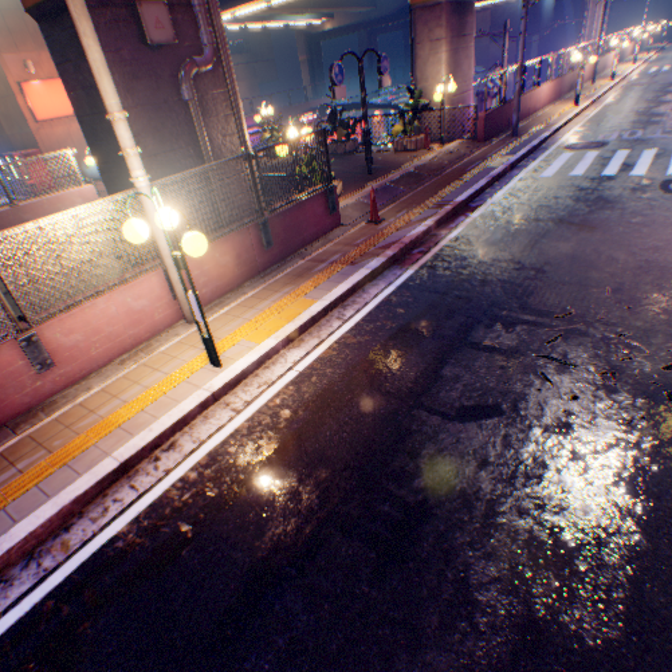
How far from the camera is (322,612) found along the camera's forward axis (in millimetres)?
3203

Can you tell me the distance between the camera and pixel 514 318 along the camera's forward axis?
6.53m

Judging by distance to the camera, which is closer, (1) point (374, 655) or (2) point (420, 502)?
(1) point (374, 655)

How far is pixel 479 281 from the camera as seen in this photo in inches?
306

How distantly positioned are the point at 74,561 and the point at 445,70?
19335 millimetres

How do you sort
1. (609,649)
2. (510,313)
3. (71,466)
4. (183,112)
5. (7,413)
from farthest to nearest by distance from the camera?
(183,112), (510,313), (7,413), (71,466), (609,649)

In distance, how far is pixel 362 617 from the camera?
10.3ft

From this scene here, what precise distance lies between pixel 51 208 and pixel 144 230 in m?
12.9

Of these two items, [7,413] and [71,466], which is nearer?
[71,466]

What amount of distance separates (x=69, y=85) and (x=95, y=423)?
6278 millimetres

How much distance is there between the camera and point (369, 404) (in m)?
5.27

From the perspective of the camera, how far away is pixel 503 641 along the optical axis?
2.89 metres

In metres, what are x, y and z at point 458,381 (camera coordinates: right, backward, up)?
(1.53, -5.43, -0.60)

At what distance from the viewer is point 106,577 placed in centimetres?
368

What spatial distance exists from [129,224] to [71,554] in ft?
11.7

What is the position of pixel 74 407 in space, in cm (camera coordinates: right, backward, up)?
(-358, -571, -99)

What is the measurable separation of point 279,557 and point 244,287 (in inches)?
223

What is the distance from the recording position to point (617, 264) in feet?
24.8

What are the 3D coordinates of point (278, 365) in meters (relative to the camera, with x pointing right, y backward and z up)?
(-0.86, -6.27, -0.46)

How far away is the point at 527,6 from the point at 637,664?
19142mm

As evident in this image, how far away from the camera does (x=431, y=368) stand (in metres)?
5.74

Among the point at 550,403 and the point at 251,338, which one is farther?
the point at 251,338

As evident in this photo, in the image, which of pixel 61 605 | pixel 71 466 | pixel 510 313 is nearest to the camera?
pixel 61 605
